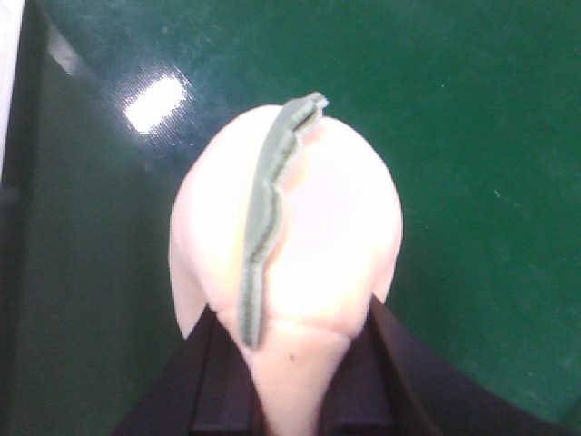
> I'd like to know the distance between the surface at (480, 39) and the surface at (469, 214).
82 mm
> closer one? the surface at (61, 393) / the surface at (282, 117)
the surface at (282, 117)
> The surface at (300, 37) from the surface at (251, 45), distance?
22 mm
> does the surface at (480, 39) sit closer to the lens than the surface at (223, 233) does
True or false?
false
> Please tell me the depth of the surface at (251, 45) as seen from the camera.
203 mm
